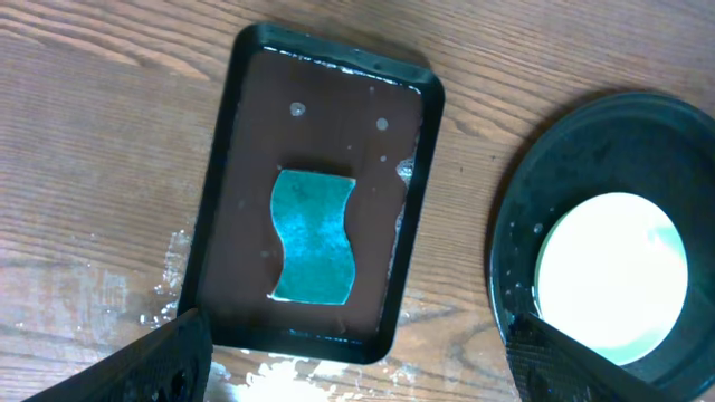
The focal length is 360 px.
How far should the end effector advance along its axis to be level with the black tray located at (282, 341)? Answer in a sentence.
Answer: Along the tool axis, the black tray located at (282, 341) sits beyond the tool tip by 174 mm.
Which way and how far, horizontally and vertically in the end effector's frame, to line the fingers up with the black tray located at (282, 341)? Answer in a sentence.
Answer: The in-plane displacement from the gripper axis to the black tray located at (282, 341) amounts to 72 mm left and 193 mm down.
